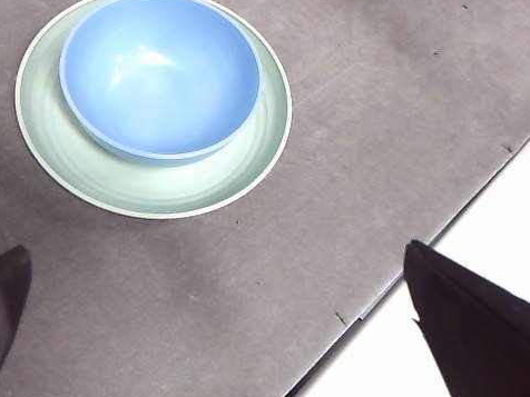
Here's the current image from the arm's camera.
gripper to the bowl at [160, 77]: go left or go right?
Should be left.
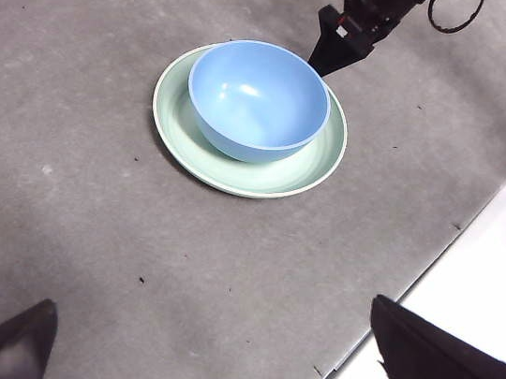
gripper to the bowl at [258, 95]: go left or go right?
Should be right.
